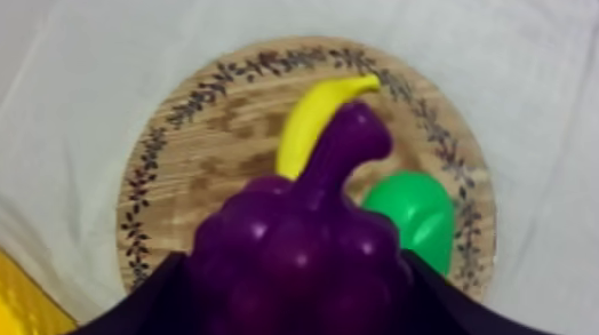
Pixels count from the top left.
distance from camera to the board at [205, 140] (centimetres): 39
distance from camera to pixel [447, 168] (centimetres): 34
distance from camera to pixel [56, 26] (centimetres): 46
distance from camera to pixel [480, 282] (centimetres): 32
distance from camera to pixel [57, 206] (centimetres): 41
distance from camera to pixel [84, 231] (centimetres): 40
